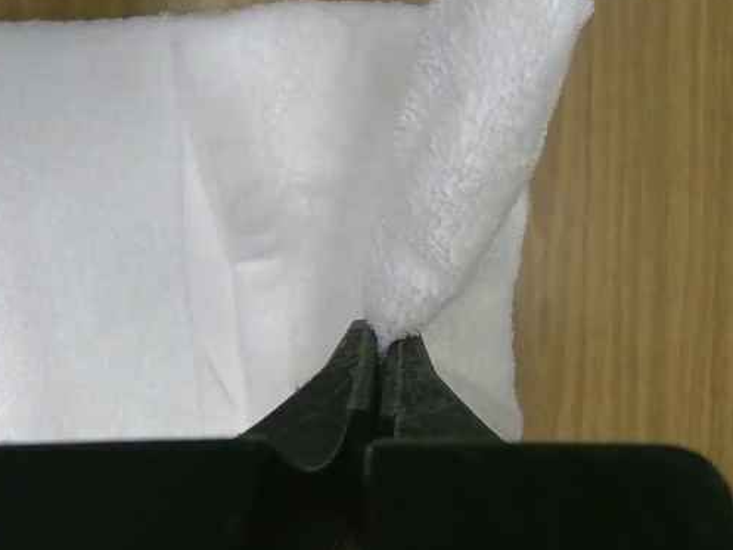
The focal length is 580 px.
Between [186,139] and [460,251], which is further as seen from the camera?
[186,139]

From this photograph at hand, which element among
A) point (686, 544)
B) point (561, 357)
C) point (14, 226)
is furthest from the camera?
point (561, 357)

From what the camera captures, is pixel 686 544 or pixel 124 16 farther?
pixel 124 16

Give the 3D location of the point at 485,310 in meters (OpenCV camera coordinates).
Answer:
(0.032, 0.009, 0.154)

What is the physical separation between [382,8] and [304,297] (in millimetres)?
93

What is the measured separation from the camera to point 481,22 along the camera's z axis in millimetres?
130

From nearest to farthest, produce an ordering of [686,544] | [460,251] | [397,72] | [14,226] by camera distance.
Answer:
[686,544] → [460,251] → [397,72] → [14,226]

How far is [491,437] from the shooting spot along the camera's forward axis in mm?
78

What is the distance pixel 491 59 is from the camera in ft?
0.422

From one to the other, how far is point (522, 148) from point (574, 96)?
0.075 meters

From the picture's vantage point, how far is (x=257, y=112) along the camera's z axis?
17.5cm

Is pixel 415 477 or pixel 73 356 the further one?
pixel 73 356

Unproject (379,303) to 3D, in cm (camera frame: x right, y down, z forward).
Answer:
(0.3, 0.6, 13.5)

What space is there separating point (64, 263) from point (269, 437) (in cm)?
14.6

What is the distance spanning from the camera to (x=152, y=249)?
0.637 feet

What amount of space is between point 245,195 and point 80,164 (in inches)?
2.13

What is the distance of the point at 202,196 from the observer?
0.186 m

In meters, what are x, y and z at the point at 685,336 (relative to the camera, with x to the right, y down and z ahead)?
(0.126, 0.025, 0.219)

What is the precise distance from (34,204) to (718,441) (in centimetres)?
27.2

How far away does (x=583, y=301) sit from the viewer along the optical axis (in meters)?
0.212

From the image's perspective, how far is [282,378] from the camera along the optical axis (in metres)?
0.190

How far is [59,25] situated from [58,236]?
0.064 m

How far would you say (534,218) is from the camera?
204 millimetres
